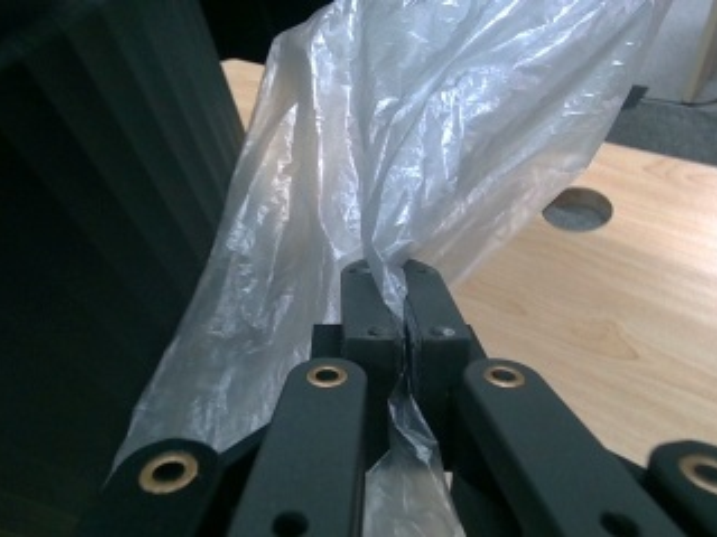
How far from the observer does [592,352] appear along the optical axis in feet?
0.958

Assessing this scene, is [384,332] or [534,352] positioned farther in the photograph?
[534,352]

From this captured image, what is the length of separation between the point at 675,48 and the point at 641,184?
1.665 metres

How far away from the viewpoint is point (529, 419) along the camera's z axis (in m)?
0.062

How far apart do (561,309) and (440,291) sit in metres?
0.251

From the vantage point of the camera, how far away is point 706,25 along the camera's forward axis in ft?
4.325

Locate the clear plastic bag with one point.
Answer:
(411,144)

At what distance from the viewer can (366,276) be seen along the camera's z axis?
10.7 cm

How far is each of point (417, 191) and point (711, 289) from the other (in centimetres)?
27.6

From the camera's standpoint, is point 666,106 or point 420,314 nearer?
point 420,314

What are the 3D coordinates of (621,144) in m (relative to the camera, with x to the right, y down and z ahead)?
(0.742, -0.351, 1.386)

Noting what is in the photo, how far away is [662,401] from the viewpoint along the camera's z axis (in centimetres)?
26.5

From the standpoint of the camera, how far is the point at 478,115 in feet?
0.416

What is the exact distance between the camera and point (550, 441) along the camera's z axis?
0.058 m

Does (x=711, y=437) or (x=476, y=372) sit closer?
(x=476, y=372)

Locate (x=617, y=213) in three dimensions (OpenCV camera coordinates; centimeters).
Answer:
(18.9, -4.0, 36.0)

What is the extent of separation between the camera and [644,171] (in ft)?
1.256

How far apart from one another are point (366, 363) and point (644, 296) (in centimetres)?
29.0
